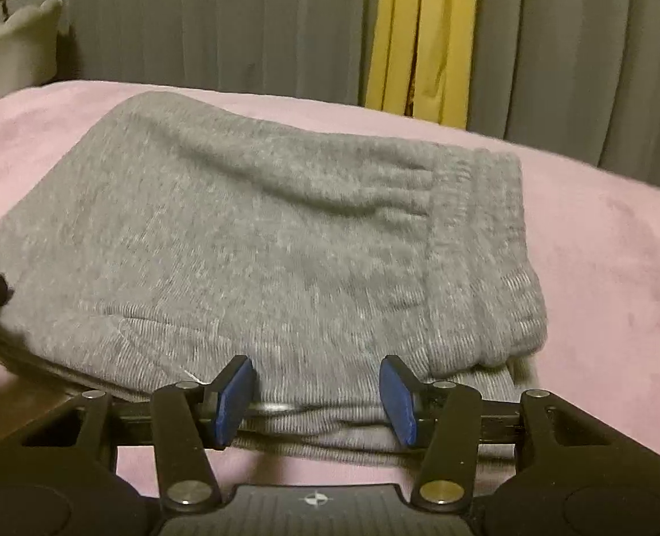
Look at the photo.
### Which is nearer to the camera, would you say: the point at <122, 208> or the point at <493, 323>?
point at <493, 323>

### How far does the point at <463, 3> sit from the point at <493, 323> (mm)?
1030

### Between the point at <365, 54> and the point at <463, 3>, which is at greater depth?
point at <365, 54>

### From this vantage point, how far off is the point at <580, 17> (mm)?
842

### How far is the point at <554, 527> to the point at <122, 208> (mm)?
244

### Is the point at <554, 527> nearer to the point the photo was taken from than the point at <160, 133>?
yes

